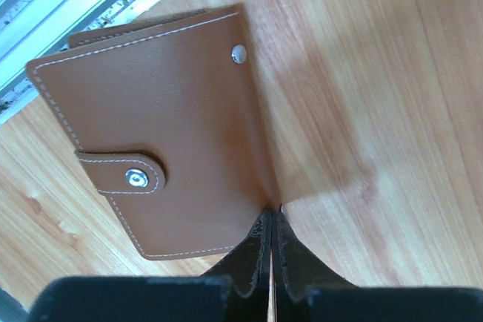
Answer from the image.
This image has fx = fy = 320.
the card holder near (x=162, y=126) real width = 7.8 cm.
distance from camera to the card holder near (x=162, y=126) = 12.5 cm.
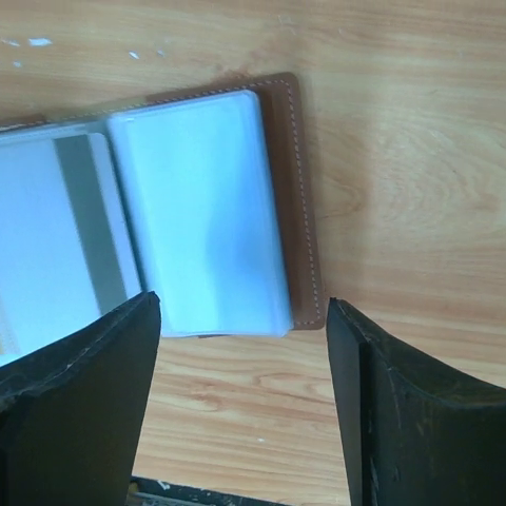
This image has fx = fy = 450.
the plain panel near (x=201, y=211) real width = 5.8 cm.
distance from camera to the plain panel near (x=201, y=211) = 17.1 cm.
